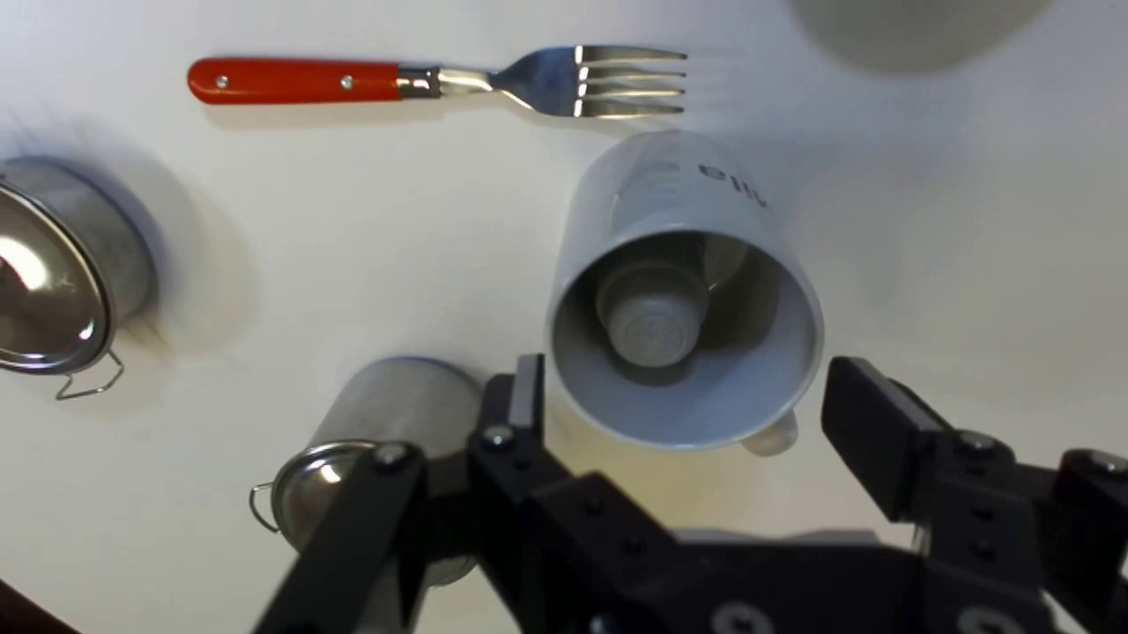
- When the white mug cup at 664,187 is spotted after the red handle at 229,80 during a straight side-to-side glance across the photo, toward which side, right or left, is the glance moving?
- Right
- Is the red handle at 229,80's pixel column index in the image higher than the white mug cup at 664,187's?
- No
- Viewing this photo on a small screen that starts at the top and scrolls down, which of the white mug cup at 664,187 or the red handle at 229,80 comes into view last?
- The white mug cup
